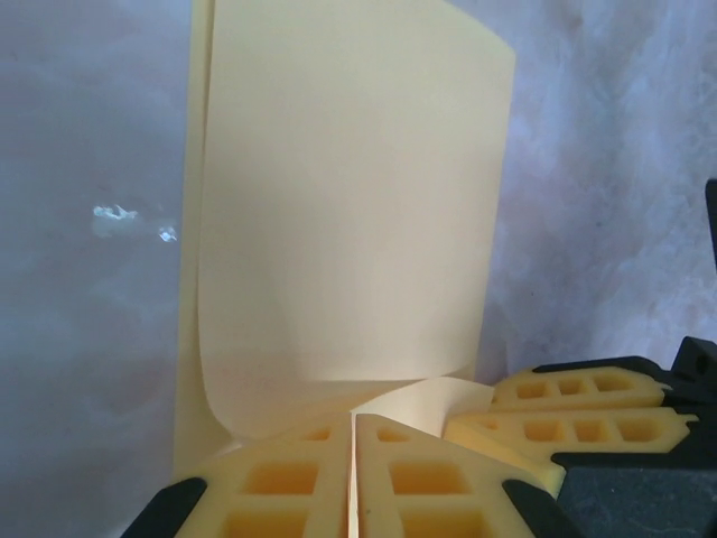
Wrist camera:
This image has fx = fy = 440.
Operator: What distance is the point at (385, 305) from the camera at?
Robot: 12 centimetres from the camera.
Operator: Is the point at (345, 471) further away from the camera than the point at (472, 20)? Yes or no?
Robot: No.
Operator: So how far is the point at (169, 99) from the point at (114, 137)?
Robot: About 1 centimetre.
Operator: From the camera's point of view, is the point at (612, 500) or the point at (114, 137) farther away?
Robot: The farther one is the point at (612, 500).
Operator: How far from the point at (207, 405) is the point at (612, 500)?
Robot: They're about 10 centimetres apart.
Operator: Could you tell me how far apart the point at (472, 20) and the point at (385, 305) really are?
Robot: Close to 8 centimetres.
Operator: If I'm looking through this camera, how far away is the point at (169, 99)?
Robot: 8 centimetres or so.
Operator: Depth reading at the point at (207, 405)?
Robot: 9 centimetres.
